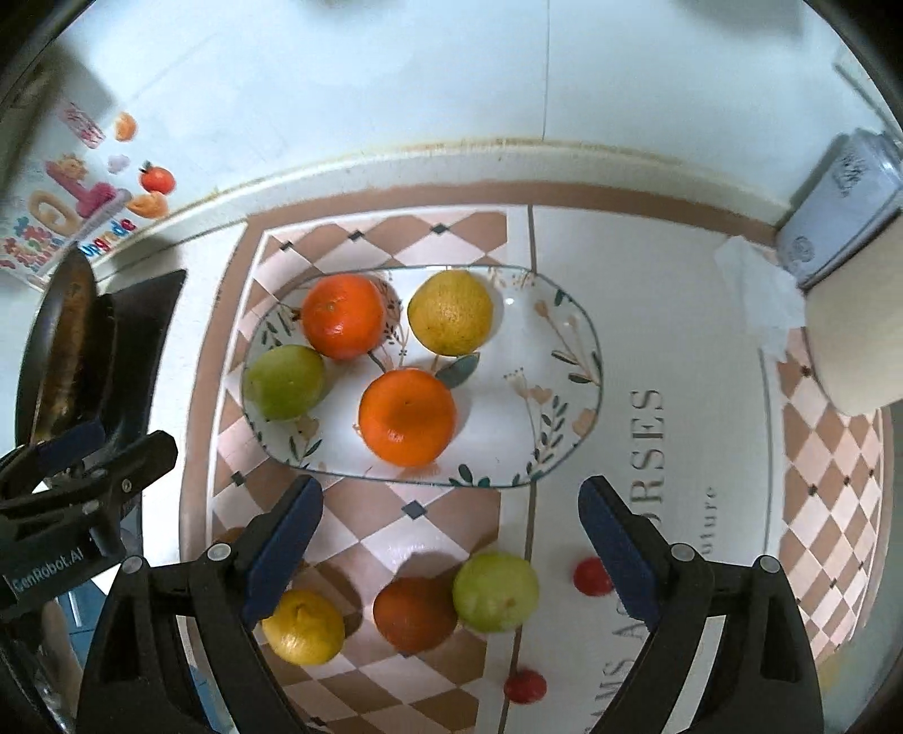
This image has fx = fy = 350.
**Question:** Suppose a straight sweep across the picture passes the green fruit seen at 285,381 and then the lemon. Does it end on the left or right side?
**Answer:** right

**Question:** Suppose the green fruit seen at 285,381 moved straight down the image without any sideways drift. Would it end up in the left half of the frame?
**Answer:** yes

